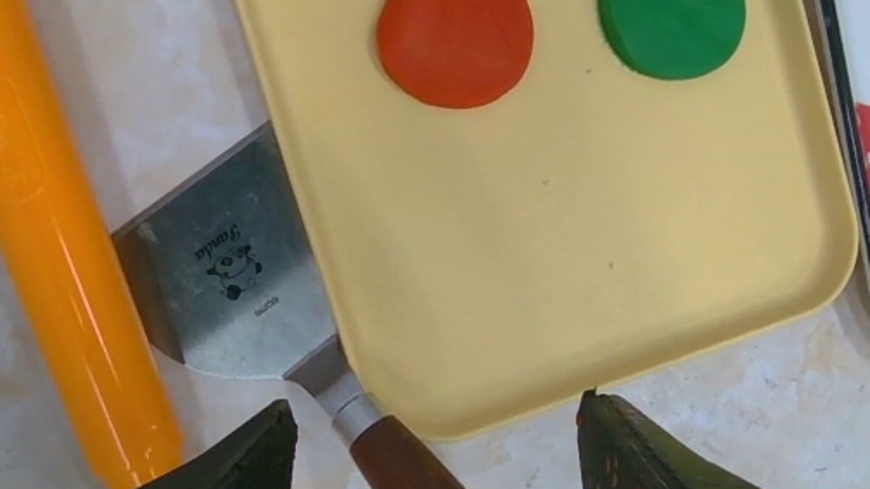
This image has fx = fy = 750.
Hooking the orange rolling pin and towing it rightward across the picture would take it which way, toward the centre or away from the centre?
Toward the centre.

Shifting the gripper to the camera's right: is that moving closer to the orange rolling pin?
No.

